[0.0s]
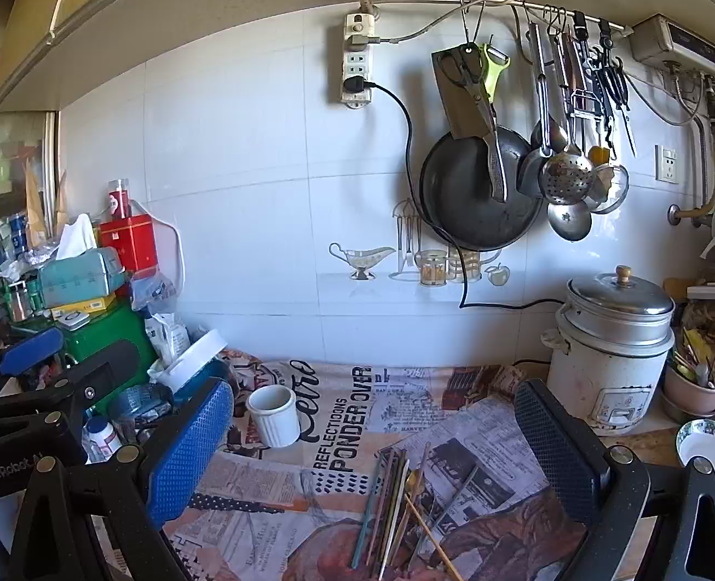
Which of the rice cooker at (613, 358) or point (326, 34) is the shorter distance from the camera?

The rice cooker at (613, 358)

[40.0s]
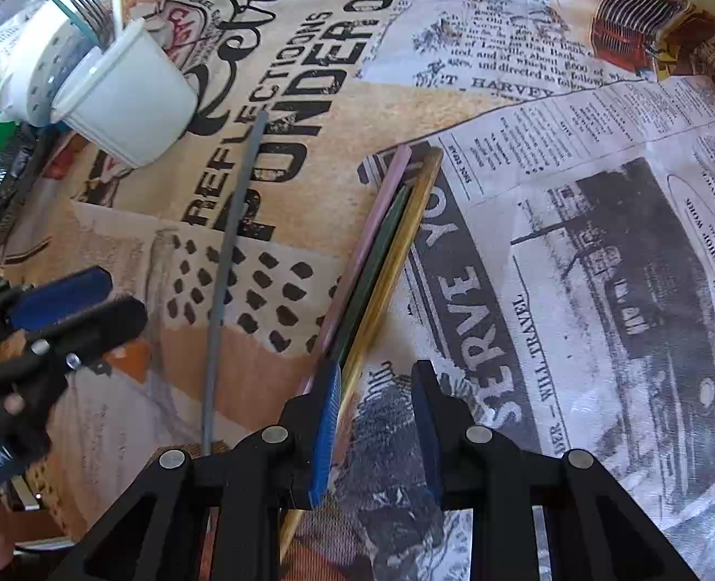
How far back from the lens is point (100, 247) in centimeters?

20.4 cm

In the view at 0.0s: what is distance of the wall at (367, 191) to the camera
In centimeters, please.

64.3 cm

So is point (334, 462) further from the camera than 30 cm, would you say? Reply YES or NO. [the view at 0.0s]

YES

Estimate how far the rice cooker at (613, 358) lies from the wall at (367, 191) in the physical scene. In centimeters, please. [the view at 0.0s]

54.8 cm

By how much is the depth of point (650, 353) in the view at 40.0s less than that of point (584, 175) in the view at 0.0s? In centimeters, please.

38.1 cm

